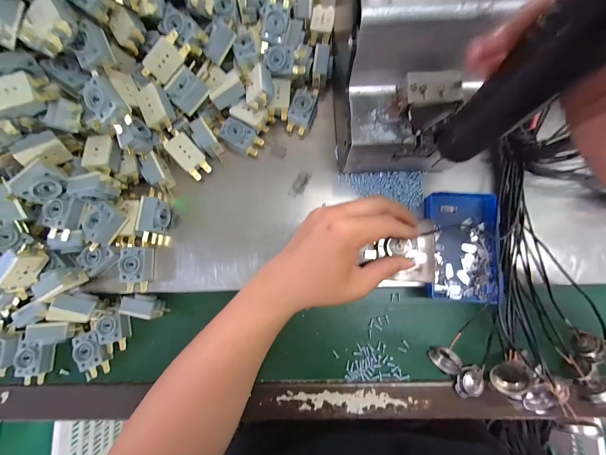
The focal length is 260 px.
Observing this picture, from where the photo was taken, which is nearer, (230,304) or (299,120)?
(230,304)

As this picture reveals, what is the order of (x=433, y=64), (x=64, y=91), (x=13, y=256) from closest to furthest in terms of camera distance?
(x=433, y=64)
(x=13, y=256)
(x=64, y=91)

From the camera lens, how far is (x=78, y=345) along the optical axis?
0.28 metres

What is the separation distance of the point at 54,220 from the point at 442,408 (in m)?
0.45

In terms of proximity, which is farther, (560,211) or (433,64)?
(560,211)

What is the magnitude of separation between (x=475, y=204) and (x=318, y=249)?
19.6 cm

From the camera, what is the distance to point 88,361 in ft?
0.93

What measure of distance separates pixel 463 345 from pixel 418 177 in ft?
0.64

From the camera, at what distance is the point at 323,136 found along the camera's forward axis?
1.060 ft

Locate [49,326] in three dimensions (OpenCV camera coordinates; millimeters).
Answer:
(-274, 107, 282)

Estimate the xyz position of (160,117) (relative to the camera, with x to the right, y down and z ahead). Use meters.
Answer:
(-0.150, -0.116, 0.274)

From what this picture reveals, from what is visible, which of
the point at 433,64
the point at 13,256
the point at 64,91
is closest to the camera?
the point at 433,64

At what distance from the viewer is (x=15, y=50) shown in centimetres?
24.5

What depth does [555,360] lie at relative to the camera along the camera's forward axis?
292 millimetres

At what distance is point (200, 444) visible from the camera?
228 mm

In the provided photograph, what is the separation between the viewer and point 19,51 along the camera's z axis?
0.809 feet

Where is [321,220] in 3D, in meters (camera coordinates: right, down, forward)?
(0.016, -0.006, 0.229)

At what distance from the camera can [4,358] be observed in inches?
11.47

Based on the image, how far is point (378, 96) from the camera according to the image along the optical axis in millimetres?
232

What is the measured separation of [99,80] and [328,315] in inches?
13.29

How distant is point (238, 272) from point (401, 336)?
197 millimetres

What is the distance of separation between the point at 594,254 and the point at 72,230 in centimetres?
55.8

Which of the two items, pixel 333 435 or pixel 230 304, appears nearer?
pixel 230 304
